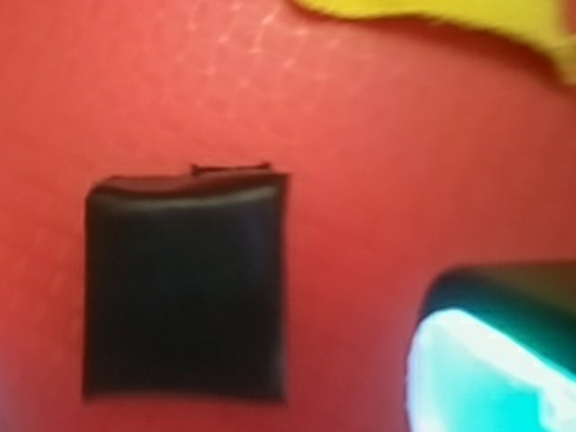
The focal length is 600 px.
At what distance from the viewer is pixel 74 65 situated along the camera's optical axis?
0.134m

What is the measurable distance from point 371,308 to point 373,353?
0.034 feet

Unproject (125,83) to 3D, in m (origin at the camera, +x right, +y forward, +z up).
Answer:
(-0.038, 0.135, 0.031)

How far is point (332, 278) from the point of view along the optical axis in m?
0.143

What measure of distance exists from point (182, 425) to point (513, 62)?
0.380ft

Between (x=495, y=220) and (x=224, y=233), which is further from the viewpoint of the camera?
(x=495, y=220)

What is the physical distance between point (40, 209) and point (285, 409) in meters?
0.074

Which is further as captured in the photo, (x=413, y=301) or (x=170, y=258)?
(x=413, y=301)

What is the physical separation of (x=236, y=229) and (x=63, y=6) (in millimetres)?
70

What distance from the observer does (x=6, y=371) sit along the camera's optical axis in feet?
0.452

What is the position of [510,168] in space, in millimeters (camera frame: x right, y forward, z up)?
(52, 145, 11)

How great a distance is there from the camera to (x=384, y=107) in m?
0.141

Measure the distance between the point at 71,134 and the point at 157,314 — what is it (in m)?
0.049

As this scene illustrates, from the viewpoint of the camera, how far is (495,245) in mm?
146

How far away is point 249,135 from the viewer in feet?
0.455

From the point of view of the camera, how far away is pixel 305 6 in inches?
5.43

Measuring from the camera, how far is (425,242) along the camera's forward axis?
144mm

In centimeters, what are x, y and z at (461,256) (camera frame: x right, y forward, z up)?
(4.0, 14.5, -0.9)

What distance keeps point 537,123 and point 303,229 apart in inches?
2.39

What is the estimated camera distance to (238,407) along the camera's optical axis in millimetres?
143

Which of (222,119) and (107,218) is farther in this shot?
(222,119)
